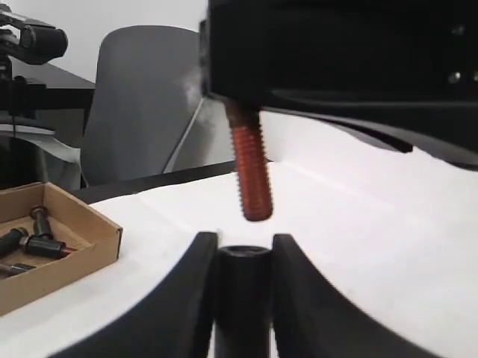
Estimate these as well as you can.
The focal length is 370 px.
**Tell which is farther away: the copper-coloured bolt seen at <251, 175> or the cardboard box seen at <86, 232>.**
the cardboard box

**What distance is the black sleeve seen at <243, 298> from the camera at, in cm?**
~10.0 cm

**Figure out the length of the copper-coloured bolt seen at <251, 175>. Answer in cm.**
~2.8 cm

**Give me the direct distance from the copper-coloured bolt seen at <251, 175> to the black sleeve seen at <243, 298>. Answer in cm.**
~3.5 cm

